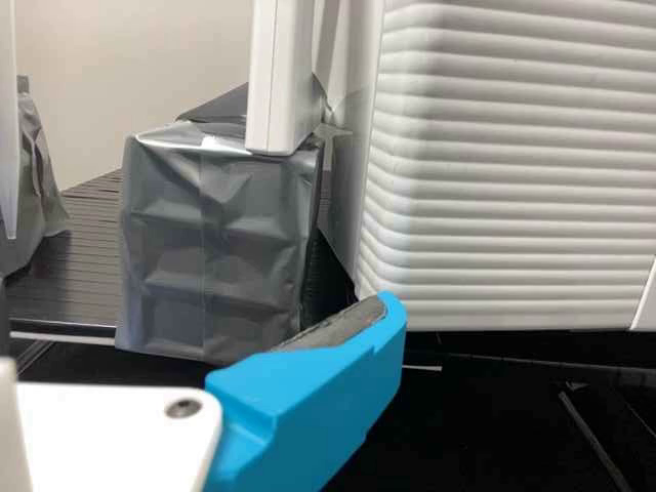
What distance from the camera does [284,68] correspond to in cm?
17.7

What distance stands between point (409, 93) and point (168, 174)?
0.349ft

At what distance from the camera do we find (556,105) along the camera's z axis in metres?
0.17

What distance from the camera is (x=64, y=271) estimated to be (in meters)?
0.33

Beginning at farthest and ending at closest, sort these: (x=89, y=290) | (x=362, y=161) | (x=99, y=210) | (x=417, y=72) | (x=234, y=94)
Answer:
1. (x=99, y=210)
2. (x=89, y=290)
3. (x=234, y=94)
4. (x=362, y=161)
5. (x=417, y=72)

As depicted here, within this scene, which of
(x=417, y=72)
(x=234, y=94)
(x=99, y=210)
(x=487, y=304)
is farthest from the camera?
(x=99, y=210)

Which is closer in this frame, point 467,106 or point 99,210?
point 467,106

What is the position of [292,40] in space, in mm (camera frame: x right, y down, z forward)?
(-14, -81, 177)

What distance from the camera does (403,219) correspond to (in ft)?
0.59

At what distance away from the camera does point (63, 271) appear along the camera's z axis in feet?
1.06

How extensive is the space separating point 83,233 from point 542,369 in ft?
1.23

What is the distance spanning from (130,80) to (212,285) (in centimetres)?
62.7

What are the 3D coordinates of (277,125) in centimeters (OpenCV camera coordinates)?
(-2.0, -4.9, 17.9)

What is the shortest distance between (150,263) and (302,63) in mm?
115

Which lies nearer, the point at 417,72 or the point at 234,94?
the point at 417,72

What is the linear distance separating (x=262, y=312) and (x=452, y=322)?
0.292 feet

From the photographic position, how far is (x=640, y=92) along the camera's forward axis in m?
0.17

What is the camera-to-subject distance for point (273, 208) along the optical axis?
0.649 ft

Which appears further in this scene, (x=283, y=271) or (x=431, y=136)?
(x=283, y=271)

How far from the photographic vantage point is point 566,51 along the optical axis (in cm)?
16.1

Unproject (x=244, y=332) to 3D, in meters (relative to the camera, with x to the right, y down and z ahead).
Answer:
(-0.042, 0.043, 0.223)

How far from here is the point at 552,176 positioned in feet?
0.58

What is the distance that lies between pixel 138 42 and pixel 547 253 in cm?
70.6
